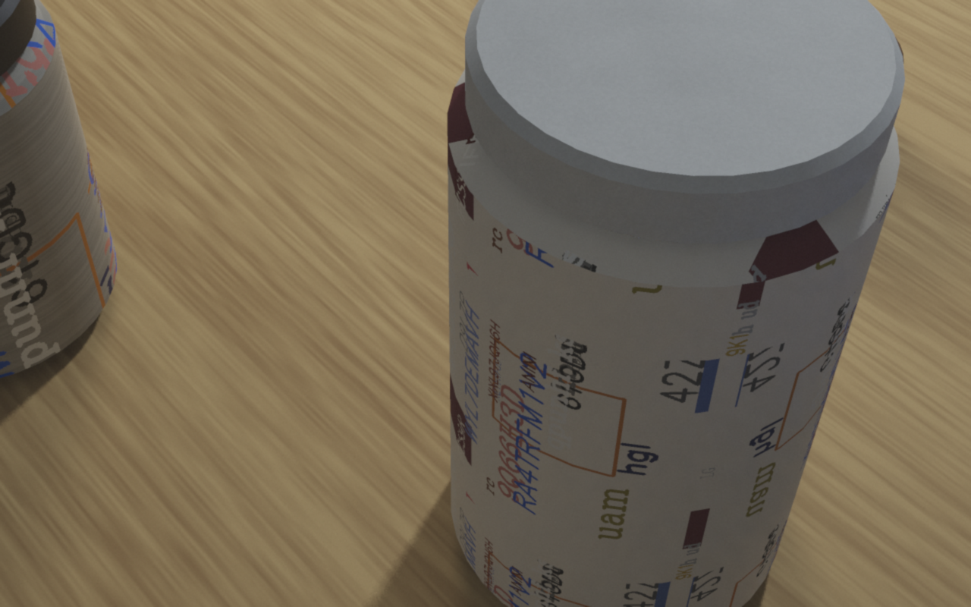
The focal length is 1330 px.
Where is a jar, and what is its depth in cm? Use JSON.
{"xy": [654, 282], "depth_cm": 22.2}
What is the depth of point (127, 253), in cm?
40.6
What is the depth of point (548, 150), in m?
0.217
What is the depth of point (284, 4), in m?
0.495
